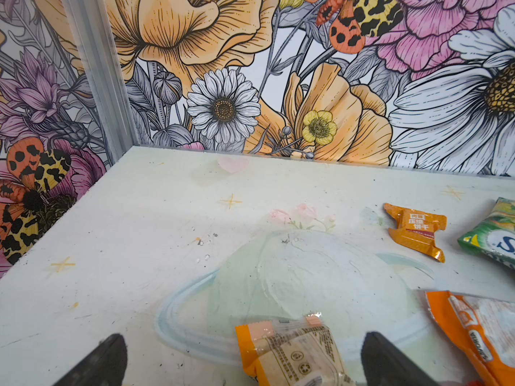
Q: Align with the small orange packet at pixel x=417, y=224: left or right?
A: right
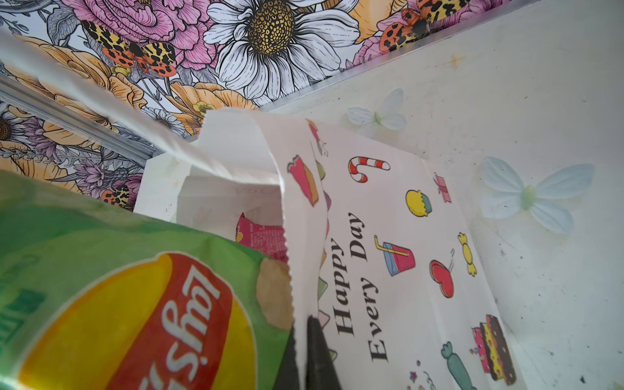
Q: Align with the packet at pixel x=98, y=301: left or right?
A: left
